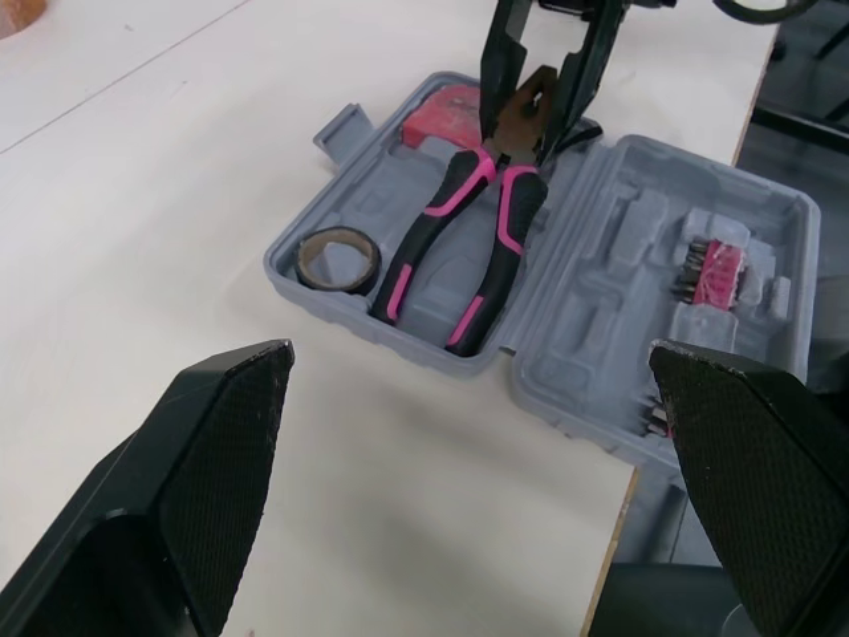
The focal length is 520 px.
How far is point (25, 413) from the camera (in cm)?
21.7
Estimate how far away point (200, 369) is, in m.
0.08
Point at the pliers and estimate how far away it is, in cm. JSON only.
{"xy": [511, 145], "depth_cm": 26.3}
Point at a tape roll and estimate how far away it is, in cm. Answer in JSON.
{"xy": [313, 244], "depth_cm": 26.6}
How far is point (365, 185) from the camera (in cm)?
29.4
